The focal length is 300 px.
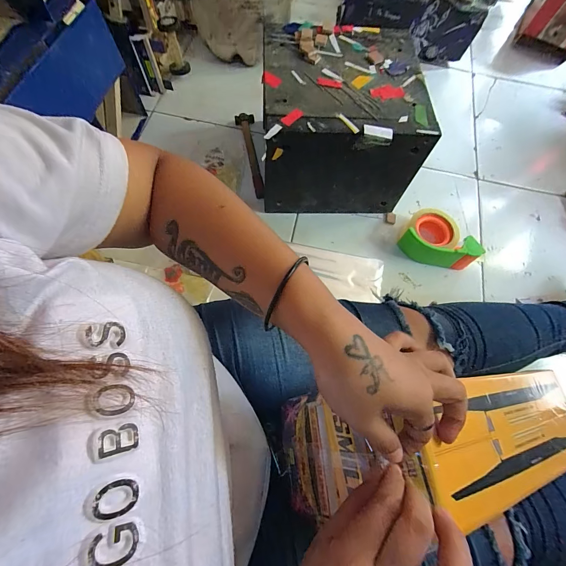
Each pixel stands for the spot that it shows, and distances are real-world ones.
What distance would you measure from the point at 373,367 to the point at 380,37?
0.648 metres

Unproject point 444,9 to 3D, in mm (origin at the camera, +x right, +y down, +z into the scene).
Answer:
(407, -690, 760)

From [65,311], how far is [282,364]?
0.248 meters

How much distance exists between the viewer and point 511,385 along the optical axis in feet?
1.081

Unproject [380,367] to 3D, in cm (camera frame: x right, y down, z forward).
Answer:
(5.9, 5.1, 18.2)

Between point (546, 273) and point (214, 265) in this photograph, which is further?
point (546, 273)

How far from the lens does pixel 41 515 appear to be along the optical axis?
0.117 meters

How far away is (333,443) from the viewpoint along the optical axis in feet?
0.800

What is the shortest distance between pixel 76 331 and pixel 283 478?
0.260m

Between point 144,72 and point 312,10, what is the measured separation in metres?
0.588

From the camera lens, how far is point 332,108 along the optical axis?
0.494 m

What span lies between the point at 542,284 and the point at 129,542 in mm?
789

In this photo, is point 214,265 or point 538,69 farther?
point 538,69

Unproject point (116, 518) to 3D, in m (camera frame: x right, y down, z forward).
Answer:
(-0.074, 0.104, 0.133)

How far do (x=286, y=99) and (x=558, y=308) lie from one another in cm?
57.9

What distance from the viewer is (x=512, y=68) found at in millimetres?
971

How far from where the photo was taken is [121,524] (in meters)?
0.134

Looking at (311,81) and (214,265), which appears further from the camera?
(311,81)

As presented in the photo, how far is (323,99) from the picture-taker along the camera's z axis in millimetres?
497

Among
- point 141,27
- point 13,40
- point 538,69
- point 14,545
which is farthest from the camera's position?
point 538,69

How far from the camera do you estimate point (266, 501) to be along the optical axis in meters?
0.304

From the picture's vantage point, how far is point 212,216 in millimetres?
230

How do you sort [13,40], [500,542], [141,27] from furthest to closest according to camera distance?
[141,27]
[13,40]
[500,542]
